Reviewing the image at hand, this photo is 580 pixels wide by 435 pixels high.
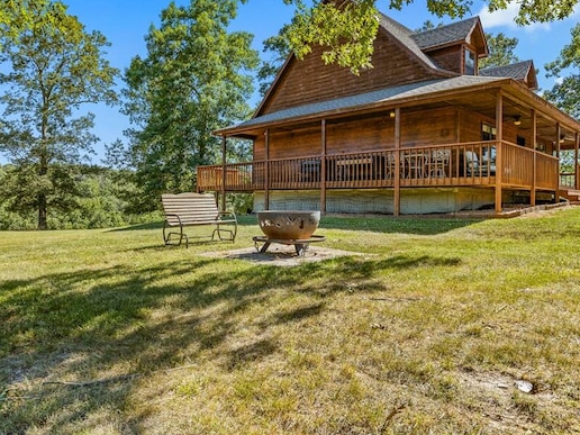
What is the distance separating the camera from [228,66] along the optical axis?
88.2 ft

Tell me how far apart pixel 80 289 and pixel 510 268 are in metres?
4.95

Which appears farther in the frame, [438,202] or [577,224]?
[438,202]

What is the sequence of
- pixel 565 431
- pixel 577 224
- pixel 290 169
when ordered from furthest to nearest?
1. pixel 290 169
2. pixel 577 224
3. pixel 565 431

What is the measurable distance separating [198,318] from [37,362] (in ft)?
3.78

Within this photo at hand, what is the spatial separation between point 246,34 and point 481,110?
18.6 meters

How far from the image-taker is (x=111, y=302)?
374 centimetres

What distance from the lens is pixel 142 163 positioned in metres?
26.7

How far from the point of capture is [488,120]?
15.3 m

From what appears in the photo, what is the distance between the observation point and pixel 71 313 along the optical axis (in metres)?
3.47

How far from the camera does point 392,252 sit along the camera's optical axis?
249 inches

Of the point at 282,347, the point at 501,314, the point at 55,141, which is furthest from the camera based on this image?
the point at 55,141

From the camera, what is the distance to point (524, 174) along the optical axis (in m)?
11.7

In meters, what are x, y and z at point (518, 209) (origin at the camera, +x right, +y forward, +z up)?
(6.27, 11.11, 0.22)

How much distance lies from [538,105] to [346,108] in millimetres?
5735

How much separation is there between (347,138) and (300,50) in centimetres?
702

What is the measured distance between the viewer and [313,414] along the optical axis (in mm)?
1922

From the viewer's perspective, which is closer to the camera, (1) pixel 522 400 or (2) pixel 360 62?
(1) pixel 522 400

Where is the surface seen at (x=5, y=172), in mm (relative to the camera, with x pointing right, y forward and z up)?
(-17974, 24861, 2835)

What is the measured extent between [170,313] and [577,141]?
64.5 ft

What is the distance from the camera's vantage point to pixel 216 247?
23.5 feet

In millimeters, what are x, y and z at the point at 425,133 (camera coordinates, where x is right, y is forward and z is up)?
(4775, 14224, 2977)

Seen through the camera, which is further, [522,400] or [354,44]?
[354,44]
